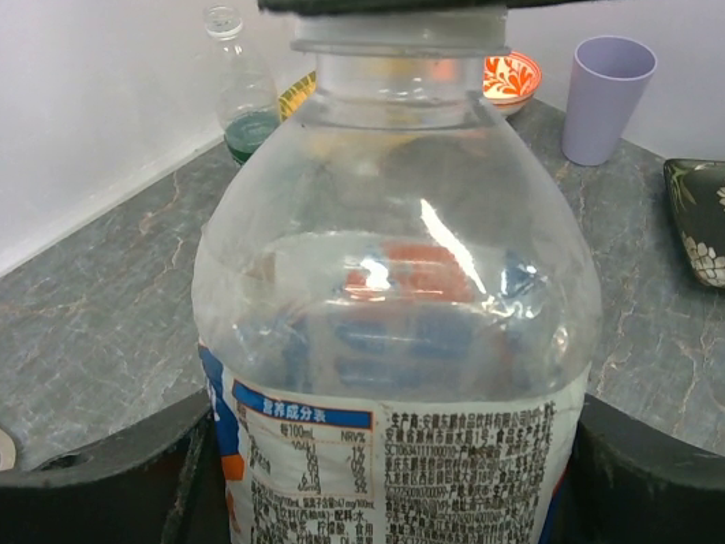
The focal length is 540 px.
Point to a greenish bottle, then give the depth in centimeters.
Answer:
(236,93), 51.5 centimeters

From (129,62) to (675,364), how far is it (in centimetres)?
65.5

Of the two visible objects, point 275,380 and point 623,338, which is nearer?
point 275,380

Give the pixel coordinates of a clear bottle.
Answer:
(396,373)

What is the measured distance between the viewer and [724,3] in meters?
0.556

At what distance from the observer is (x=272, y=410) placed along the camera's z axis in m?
0.074

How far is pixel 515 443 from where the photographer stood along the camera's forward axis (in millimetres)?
72

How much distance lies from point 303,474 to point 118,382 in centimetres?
49.5

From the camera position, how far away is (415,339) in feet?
0.232

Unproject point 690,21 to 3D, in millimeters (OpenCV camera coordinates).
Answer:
(372, -285, 588)

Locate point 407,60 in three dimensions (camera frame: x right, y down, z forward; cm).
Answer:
(0.7, -3.0, 7.8)

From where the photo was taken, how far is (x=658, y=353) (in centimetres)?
48.4

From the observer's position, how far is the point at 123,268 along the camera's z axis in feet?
1.967

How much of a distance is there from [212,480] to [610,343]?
48.0 cm

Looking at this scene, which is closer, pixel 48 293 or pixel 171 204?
pixel 48 293

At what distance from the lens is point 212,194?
663mm

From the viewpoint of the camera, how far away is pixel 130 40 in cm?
61.1

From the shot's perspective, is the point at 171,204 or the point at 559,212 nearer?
the point at 559,212

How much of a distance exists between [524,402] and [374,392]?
21 mm
